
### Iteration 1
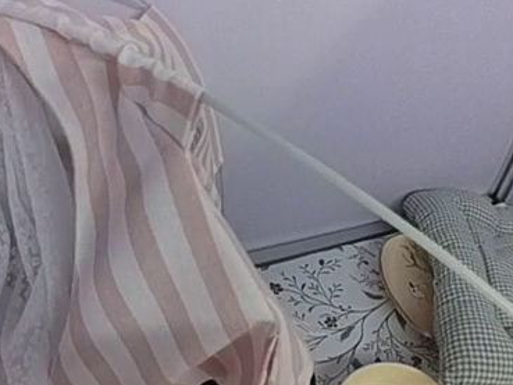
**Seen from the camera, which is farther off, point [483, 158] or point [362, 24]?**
point [483, 158]

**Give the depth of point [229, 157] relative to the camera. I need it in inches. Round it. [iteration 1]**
19 in

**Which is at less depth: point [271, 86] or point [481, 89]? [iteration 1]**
point [271, 86]


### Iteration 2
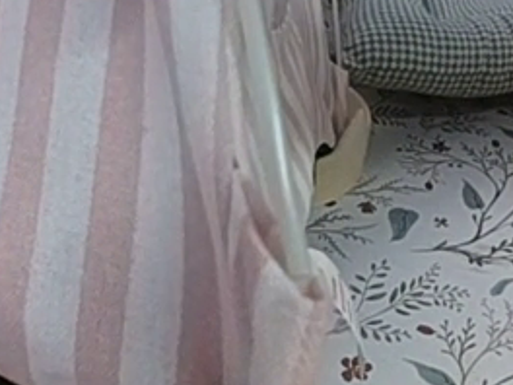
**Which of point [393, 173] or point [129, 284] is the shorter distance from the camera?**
point [129, 284]

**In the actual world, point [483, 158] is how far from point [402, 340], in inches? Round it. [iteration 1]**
15 in

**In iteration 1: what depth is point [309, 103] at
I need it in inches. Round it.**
20 in

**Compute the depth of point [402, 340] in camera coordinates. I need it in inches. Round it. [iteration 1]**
20 in

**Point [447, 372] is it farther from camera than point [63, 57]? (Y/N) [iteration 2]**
Y

